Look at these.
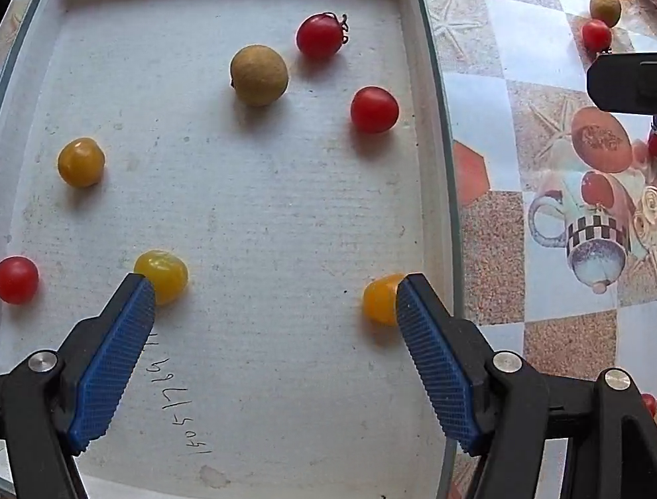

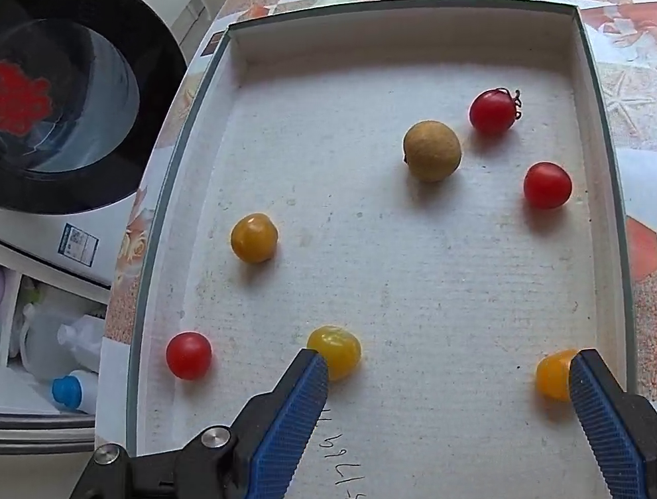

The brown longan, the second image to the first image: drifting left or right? left
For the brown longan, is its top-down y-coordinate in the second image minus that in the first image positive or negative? positive
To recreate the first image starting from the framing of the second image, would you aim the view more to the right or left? right
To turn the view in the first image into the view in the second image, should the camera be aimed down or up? up
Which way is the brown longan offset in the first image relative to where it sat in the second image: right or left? left
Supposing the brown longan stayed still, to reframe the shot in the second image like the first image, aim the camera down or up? down
